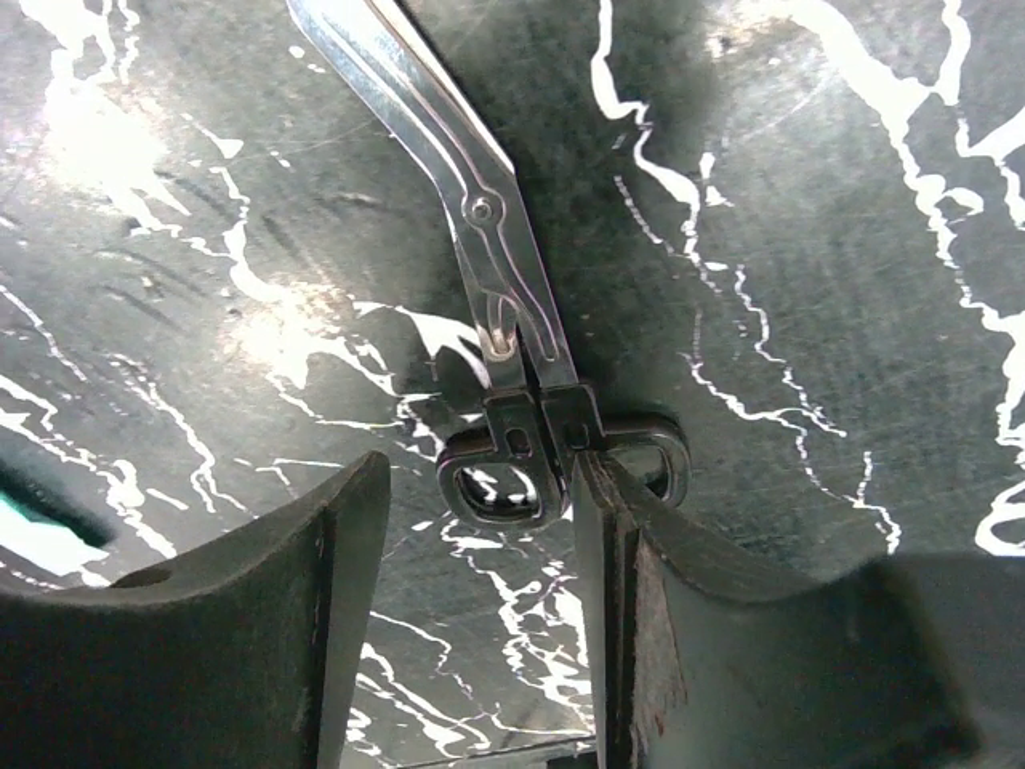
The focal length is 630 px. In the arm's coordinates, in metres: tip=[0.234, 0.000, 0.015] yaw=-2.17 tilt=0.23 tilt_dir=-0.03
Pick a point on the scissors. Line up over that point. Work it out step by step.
Scissors: at (542, 417)
Going straight down, the gripper lands at: (481, 452)
Gap right in the image ~ 0.014 m
Gap up in the image ~ 0.012 m
Image right, in the arm's axes = (cos(yaw), sin(yaw)) = (cos(-2.17), sin(-2.17)) = (-0.564, -0.826)
Image up, in the arm's axes = (-sin(yaw), cos(yaw)) = (0.826, -0.564)
Move = gap right * image right + gap up * image up = 0.014 * (-0.564, -0.826) + 0.012 * (0.826, -0.564) = (0.002, -0.018) m
New position = tip + move = (0.234, 0.000) + (0.002, -0.018) = (0.236, -0.018) m
Distance to move = sqrt(0.002**2 + (-0.018)**2) = 0.018 m
Lined up to begin with (within 0.02 m)? 0.018 < 0.02, so yes
